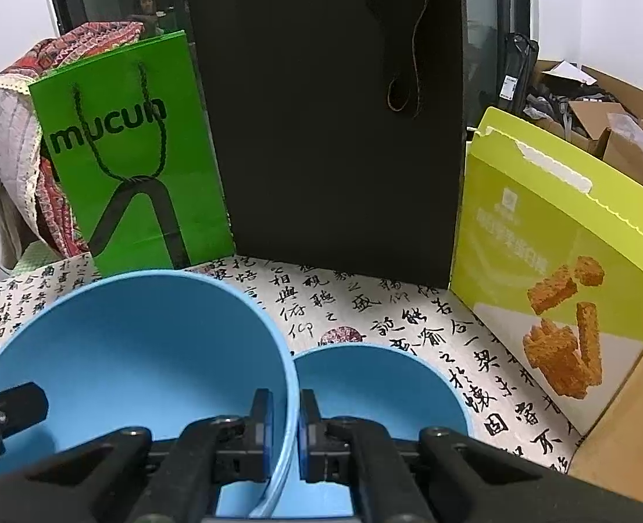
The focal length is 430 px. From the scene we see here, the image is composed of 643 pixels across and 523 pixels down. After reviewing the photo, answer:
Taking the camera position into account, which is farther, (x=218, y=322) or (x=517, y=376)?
(x=517, y=376)

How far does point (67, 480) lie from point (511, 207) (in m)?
0.34

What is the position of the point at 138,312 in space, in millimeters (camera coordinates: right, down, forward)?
(-86, 23, 189)

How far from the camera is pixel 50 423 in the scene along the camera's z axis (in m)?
0.17

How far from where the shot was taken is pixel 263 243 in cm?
51.1

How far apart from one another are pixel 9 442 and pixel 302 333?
30.6cm

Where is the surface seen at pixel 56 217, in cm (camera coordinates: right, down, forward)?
(-55.0, -10.2, 78.1)

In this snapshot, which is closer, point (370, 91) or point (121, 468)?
point (121, 468)

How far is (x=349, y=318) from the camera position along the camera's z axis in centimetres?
43.5

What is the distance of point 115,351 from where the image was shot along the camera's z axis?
7.52 inches

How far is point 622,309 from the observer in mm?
242

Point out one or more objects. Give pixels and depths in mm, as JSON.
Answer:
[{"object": "yellow-green snack box", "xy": [565, 260], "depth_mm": 286}, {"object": "smaller blue bowl", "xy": [374, 384], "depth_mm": 315}]

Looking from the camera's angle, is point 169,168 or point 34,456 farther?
point 169,168

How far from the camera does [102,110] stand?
0.39 m

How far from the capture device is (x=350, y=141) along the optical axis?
0.40 m

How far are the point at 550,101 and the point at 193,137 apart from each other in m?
2.27

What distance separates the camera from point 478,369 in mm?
368

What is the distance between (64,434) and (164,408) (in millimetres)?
53
